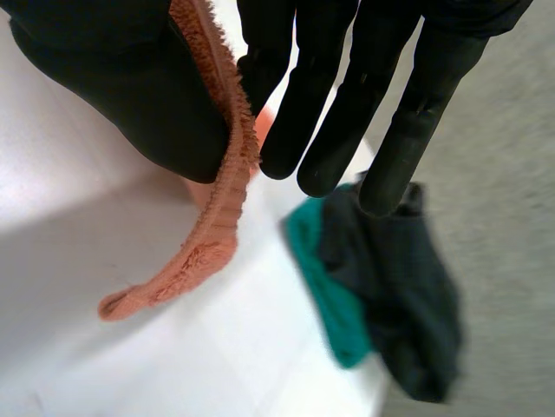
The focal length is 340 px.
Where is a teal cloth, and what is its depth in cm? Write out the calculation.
Position in the image: (340, 307)
Edge pixels: (300, 207), (358, 361)
Size in pixels = √((358 − 300)² + (361 − 207)²) = 165 px
Physical size ≈ 16.9 cm
Depth = focal length × physical size / size in pixels = 340 × 16.9 / 165 = 34.8 cm
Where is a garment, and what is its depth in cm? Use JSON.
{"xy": [384, 258], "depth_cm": 30.2}
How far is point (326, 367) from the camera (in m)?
0.35
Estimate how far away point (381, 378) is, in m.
0.41
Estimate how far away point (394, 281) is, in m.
0.30
